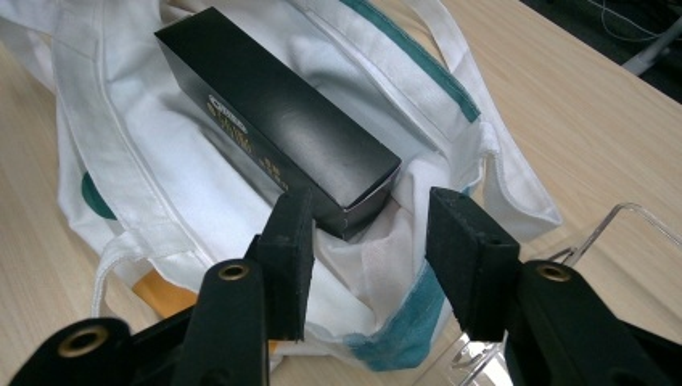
the black box width: 62 millimeters
camera-to-white cloth bag distance: 214 millimeters
the black box depth (from camera): 205 millimeters
the black box seen at <304, 140> ↔ the white cloth bag seen at <190, 213> distance: 84 millimeters
